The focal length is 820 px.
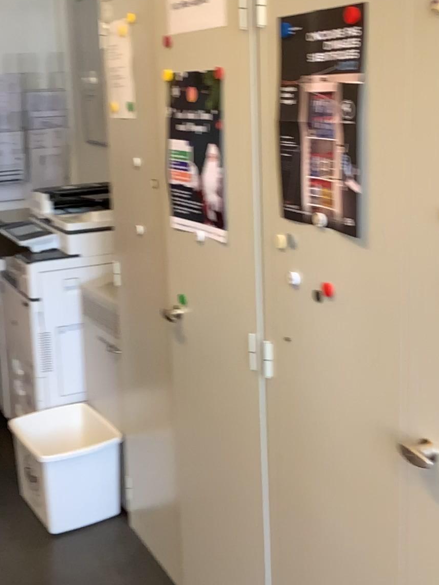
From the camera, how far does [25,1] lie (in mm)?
4401

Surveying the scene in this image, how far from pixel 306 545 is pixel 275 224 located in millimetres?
741

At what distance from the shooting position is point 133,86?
2533 mm

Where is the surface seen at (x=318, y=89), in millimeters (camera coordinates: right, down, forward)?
(196, -401, 1621)

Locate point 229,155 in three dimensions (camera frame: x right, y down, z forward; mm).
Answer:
(25, -335, 1999)

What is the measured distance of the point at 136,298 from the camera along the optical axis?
2746 mm

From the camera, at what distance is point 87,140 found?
4.52 meters

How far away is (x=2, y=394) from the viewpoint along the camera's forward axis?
4045 millimetres

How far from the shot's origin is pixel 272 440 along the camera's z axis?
2.03 metres

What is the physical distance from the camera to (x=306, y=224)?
1.75m

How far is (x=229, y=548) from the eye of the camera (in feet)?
7.63

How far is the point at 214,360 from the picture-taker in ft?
7.32

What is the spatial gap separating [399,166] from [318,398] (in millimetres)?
590

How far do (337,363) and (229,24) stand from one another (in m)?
0.82

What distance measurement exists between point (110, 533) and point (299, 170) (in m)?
1.80

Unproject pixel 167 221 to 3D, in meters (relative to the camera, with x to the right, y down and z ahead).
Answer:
(-0.15, -0.21, 2.40)
